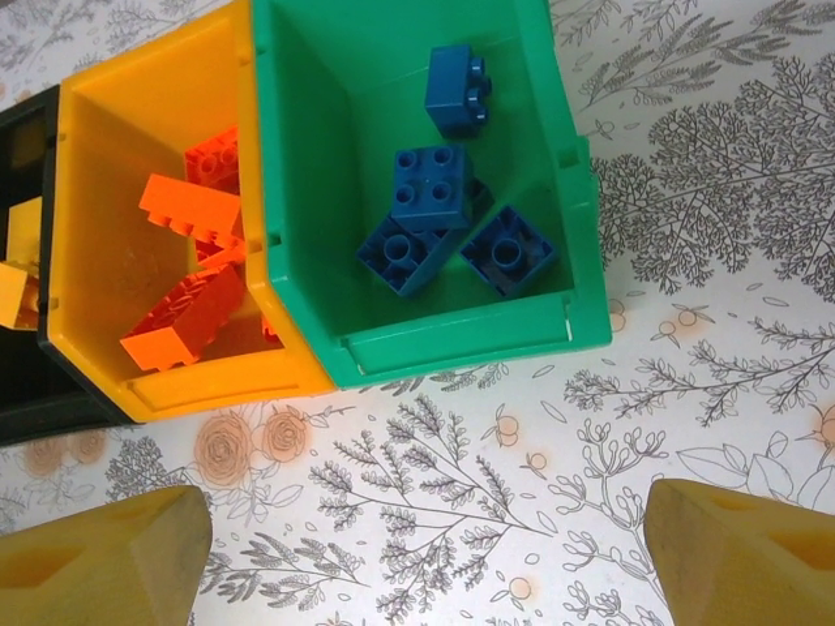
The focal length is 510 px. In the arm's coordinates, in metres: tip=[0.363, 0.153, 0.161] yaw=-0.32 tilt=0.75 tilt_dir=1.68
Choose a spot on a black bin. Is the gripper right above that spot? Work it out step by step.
Black bin: pixel (39, 406)
Where the gripper would land: (543, 460)
Offset right in the picture ≈ -0.263 m
Offset up in the picture ≈ 0.031 m
Picture right, in the arm's axes = (cos(yaw), sin(yaw)) = (cos(-0.32), sin(-0.32)) = (0.949, -0.315)
Picture up, in the arm's axes = (-sin(yaw), cos(yaw)) = (0.315, 0.949)
Move = offset right × picture right + offset up × picture up = -0.263 × (0.949, -0.315) + 0.031 × (0.315, 0.949) = (-0.240, 0.112) m
New position = tip + move = (0.363, 0.153) + (-0.240, 0.112) = (0.123, 0.265) m
Length of the move = √((-0.240)² + 0.112²) = 0.265 m
Lined up (within 0.02 m)? 0.265 ≥ 0.02, so no
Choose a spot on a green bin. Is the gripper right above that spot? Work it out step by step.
Green bin: pixel (457, 350)
Where the gripper would land: (543, 460)
Offset right in the picture ≈ -0.026 m
Offset up in the picture ≈ 0.045 m
Picture right, in the arm's axes = (cos(yaw), sin(yaw)) = (cos(-0.32), sin(-0.32)) = (0.949, -0.315)
Picture up, in the arm's axes = (-sin(yaw), cos(yaw)) = (0.315, 0.949)
Move = offset right × picture right + offset up × picture up = -0.026 × (0.949, -0.315) + 0.045 × (0.315, 0.949) = (-0.010, 0.051) m
New position = tip + move = (0.363, 0.153) + (-0.010, 0.051) = (0.353, 0.204) m
Length of the move = √((-0.010)² + 0.051²) = 0.052 m
Lined up (within 0.02 m)? 0.052 ≥ 0.02, so no
